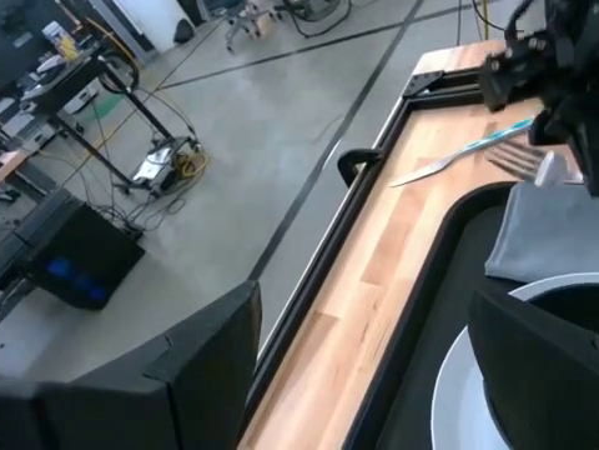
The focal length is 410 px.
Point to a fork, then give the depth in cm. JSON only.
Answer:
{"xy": [523, 164], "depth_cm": 49.4}

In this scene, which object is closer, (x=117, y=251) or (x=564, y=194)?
(x=564, y=194)

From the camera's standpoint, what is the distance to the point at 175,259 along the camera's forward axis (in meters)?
2.465

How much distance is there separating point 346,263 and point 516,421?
1.533 ft

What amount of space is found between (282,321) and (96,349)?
2.132m

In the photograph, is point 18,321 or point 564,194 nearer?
point 564,194

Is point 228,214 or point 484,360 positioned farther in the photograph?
point 228,214

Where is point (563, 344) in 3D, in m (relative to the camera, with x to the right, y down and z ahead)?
(0.046, 0.021, 0.066)

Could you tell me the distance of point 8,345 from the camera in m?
2.811

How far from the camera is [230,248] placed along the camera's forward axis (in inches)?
88.19

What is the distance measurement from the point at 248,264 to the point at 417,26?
2.129m

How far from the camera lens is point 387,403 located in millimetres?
392

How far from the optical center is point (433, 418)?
34.4 cm

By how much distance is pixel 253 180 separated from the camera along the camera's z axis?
2.599 m

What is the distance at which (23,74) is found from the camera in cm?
252.0

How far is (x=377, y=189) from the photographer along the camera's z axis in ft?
2.006

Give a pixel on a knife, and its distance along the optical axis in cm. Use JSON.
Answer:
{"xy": [449, 160], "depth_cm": 56.6}

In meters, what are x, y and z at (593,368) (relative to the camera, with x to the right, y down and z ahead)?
(0.046, 0.022, 0.059)

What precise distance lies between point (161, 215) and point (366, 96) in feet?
5.350
